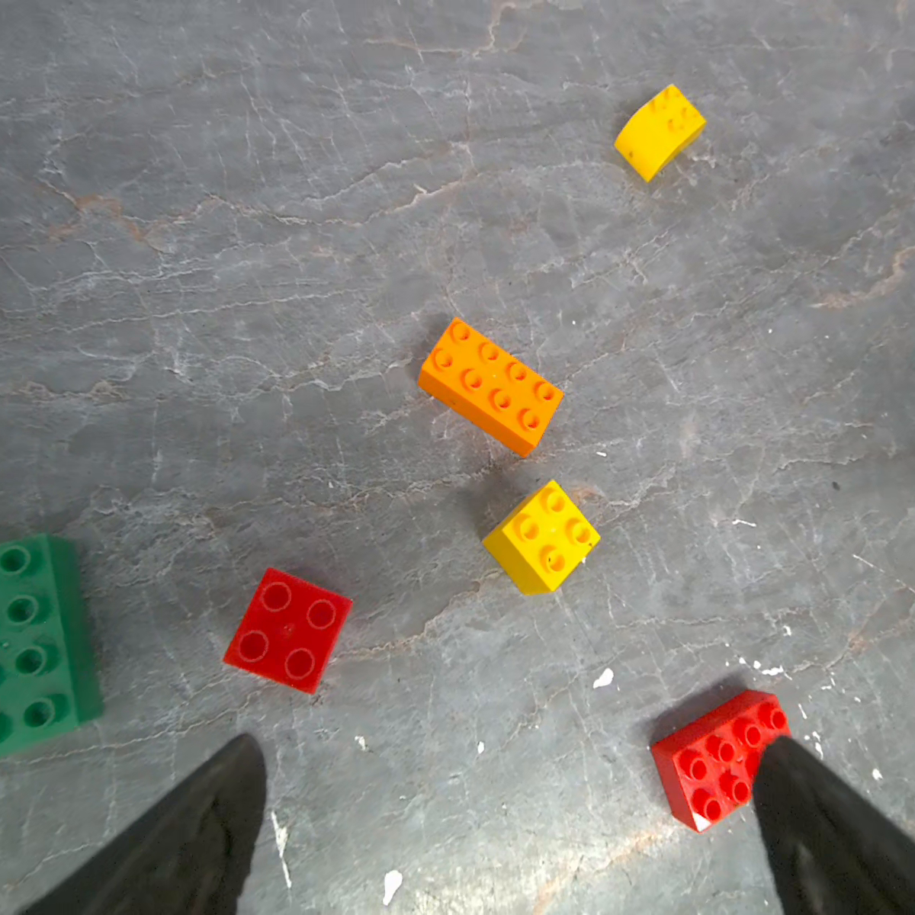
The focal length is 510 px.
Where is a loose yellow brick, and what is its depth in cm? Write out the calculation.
Pixel: (541, 537)
Edge pixels: (515, 508), (570, 574)
Span in the image = √((570 − 515)² + (574 − 508)²) = 86 px
True span ≈ 3.3 cm
Depth = focal length × true span ÷ span in the image = 510 × 3.3 ÷ 86 = 19.6 cm
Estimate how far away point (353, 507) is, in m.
0.228
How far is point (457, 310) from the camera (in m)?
0.265
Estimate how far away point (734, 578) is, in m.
0.276
